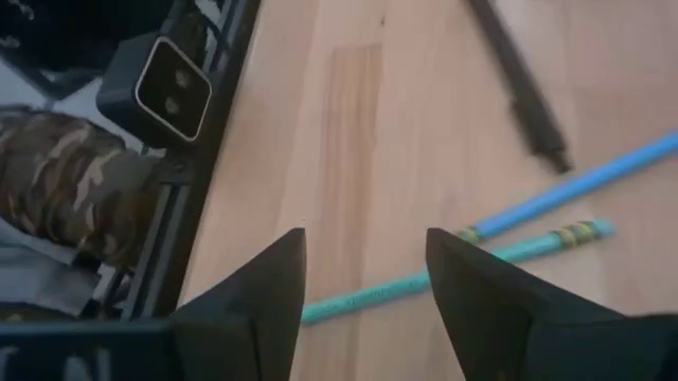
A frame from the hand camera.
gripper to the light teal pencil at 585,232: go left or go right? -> right
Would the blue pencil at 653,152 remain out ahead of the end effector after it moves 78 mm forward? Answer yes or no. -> no
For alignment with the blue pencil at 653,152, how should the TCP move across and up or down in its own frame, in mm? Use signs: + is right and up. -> (+118, +22)
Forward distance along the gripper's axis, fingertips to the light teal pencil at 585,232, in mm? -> 24
